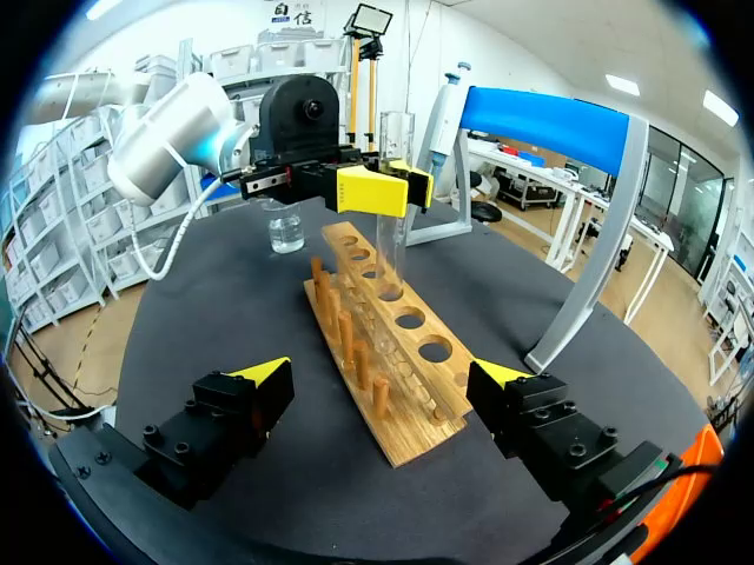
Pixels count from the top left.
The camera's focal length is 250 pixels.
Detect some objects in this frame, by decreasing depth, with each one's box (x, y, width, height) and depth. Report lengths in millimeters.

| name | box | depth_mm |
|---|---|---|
| clear glass beaker | [260, 199, 45, 55] | 371 |
| wooden test tube rack | [304, 222, 168, 245] | 185 |

